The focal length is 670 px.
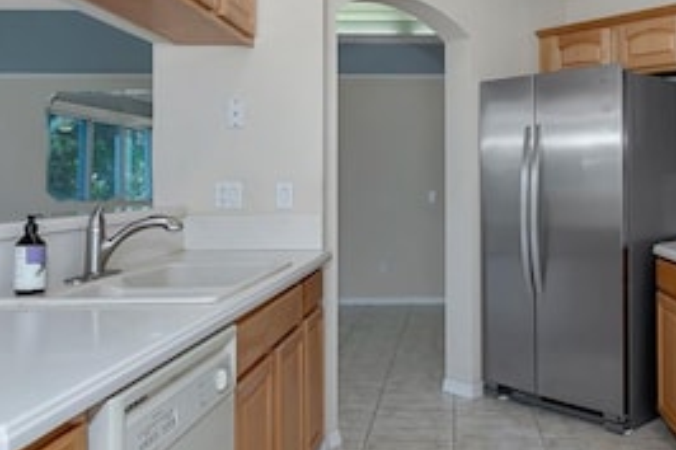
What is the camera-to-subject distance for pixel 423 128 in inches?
263

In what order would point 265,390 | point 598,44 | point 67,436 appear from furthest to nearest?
point 598,44 → point 265,390 → point 67,436

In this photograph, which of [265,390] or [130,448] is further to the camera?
[265,390]

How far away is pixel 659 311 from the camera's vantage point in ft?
9.67

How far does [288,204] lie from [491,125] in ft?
4.21

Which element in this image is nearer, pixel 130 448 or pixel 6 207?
pixel 130 448

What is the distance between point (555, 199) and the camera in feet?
10.7

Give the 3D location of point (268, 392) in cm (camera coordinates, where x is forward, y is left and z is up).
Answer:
(212, 18, -50)

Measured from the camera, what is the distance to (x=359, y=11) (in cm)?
584

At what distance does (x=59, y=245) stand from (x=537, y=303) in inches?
87.3

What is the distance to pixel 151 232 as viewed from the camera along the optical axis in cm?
286

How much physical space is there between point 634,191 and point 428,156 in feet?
12.2

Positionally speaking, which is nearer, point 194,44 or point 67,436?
point 67,436

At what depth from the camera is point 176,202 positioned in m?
3.07

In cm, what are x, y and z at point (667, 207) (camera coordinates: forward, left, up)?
(316, -169, 9)

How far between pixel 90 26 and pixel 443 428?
2651 millimetres

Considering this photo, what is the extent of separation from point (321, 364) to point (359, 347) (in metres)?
2.21

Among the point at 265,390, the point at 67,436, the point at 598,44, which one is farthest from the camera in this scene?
the point at 598,44

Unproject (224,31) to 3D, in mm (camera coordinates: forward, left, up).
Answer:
(2701, 398, 749)

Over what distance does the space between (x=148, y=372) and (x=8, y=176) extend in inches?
102

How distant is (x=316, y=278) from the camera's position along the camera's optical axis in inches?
112

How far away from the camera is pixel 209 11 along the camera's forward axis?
2426mm

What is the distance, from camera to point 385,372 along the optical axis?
14.4ft
